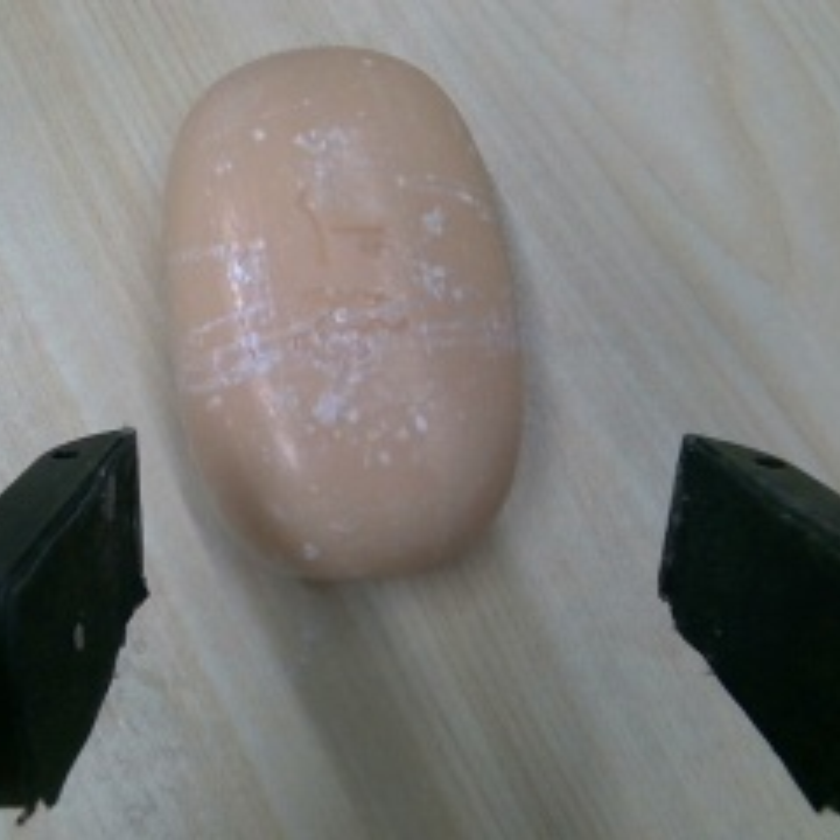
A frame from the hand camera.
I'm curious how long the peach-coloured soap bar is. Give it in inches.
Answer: It's about 3.5 inches long.
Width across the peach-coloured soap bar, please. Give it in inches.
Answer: About 2.2 inches.
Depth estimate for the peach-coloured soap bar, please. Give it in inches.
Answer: That's 4.7 inches.
